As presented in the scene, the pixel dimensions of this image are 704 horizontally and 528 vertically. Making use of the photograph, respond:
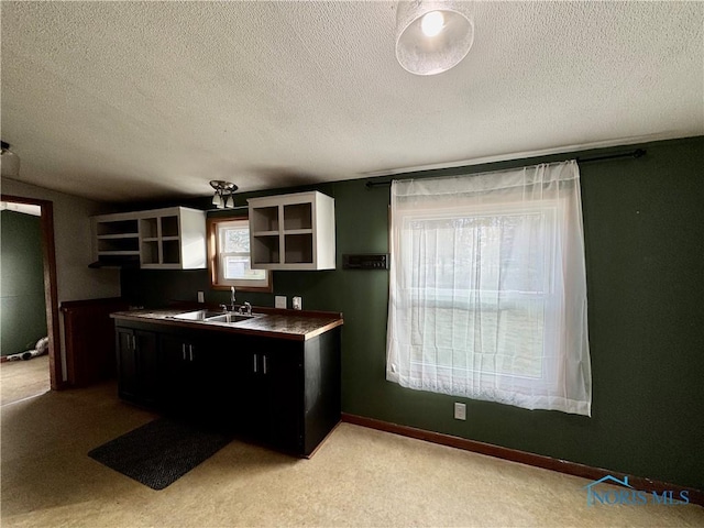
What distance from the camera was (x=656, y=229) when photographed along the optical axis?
176 cm

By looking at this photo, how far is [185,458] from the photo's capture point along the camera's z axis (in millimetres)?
2111

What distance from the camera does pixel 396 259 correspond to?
7.79 feet

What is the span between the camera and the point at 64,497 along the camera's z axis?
176cm

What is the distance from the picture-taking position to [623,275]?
183cm

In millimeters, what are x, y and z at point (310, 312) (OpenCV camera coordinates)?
(-412, 489, 2754)

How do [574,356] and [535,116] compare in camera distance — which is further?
[574,356]

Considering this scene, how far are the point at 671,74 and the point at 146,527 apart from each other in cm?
342

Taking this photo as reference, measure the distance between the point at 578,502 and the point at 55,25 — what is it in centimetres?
350

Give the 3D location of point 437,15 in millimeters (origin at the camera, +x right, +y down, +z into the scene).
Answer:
(242, -705, 784)

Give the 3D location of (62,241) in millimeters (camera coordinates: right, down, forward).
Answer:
(-3525, -274, 3355)

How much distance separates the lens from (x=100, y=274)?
3.75 meters

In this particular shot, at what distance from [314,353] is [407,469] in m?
1.07

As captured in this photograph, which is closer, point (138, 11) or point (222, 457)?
point (138, 11)

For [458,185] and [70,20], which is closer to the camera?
[70,20]

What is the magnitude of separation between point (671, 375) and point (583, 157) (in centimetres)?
150

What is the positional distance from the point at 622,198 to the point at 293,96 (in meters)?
2.17

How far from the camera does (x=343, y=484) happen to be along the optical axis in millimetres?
1870

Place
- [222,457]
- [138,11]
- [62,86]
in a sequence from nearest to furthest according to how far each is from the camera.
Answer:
1. [138,11]
2. [62,86]
3. [222,457]

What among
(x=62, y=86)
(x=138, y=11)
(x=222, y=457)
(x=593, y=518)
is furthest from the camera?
(x=222, y=457)

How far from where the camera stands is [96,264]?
137 inches

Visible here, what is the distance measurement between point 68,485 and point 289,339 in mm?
1715

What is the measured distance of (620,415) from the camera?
6.04 ft
